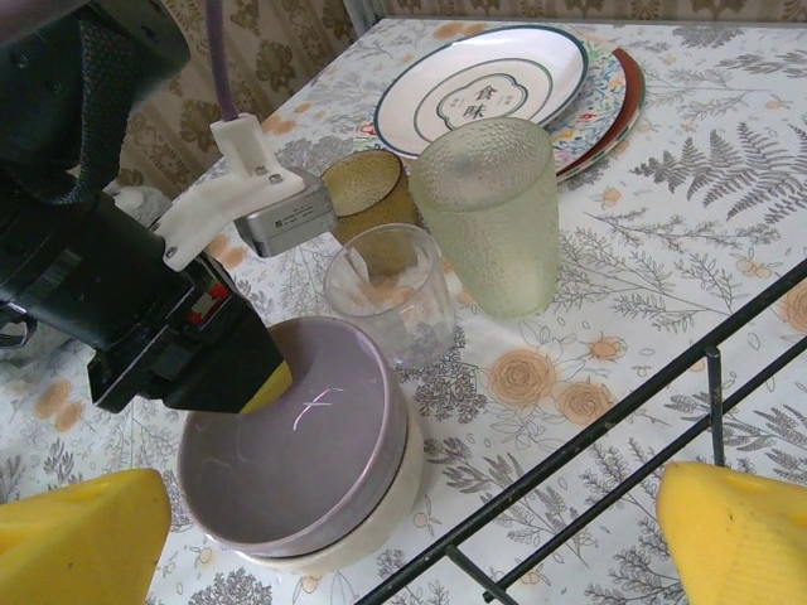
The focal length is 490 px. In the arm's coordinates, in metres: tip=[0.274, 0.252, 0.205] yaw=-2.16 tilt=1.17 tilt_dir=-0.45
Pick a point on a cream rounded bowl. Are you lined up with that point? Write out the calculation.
Cream rounded bowl: pixel (378, 511)
Spot straight below the gripper: below the picture
Gap right in the picture: about -0.058 m
Gap up in the picture: about 0.040 m
Picture right, in the arm's axes = (cos(yaw), sin(yaw)) = (cos(-2.16), sin(-2.16)) = (-0.556, -0.831)
Picture up, in the arm's axes = (-sin(yaw), cos(yaw)) = (0.831, -0.556)
Move = gap right * picture right + gap up * picture up = -0.058 * (-0.556, -0.831) + 0.040 * (0.831, -0.556) = (0.065, 0.026) m
Target = tip + move = (0.274, 0.252) + (0.065, 0.026) = (0.339, 0.278) m
Length of the move = sqrt(0.065^2 + 0.026^2) = 0.070 m
Lined up (within 0.02 m)? 0.070 >= 0.02, so no
